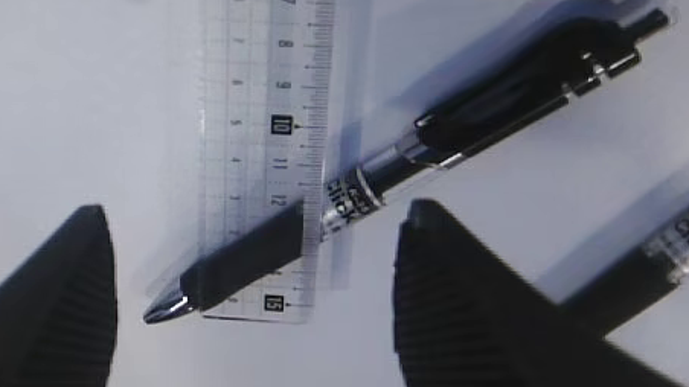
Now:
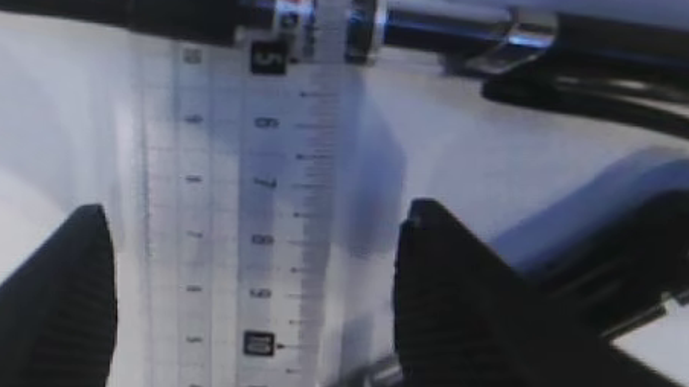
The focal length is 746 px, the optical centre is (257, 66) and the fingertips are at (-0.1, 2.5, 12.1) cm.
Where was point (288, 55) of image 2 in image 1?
out of view
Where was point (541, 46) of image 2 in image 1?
out of view
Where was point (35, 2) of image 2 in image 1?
out of view
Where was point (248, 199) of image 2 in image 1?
[276, 12]
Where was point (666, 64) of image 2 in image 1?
out of view
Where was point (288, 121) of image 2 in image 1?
out of view
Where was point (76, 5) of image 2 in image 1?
out of view
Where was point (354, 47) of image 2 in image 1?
out of view
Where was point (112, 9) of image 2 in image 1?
out of view
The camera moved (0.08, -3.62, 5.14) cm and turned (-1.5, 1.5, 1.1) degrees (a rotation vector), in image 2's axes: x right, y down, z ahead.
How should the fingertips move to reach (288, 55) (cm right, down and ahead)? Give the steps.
Same point in image 1: out of view, so can't triangulate
Estimated depth ≈ 10.7 cm
Right of the camera = (x - centre x) × depth / focal length = (288 - 257) × 10.7 / 746 = 0.4 cm
Down from the camera = (y - centre y) × depth / focal length = (55 - 66) × 10.7 / 746 = -0.2 cm
From the fingertips = (right, down, depth) - fingertips = (0.4, -0.2, 10.7) - (-0.1, 2.5, 12.1) = (0.5, -2.7, -1.4) cm
Between the fingers? no
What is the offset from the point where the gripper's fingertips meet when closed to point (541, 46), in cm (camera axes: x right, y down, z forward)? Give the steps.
Same point in image 1: out of view, so can't triangulate
Estimated depth ≈ 10.3 cm
Right of the camera = (x - centre x) × depth / focal length = (541 - 257) × 10.3 / 746 = 3.9 cm
Down from the camera = (y - centre y) × depth / focal length = (46 - 66) × 10.3 / 746 = -0.3 cm
From the fingertips = (right, down, depth) - fingertips = (3.9, -0.3, 10.3) - (-0.1, 2.5, 12.1) = (4.0, -2.8, -1.8) cm
Between the fingers? no
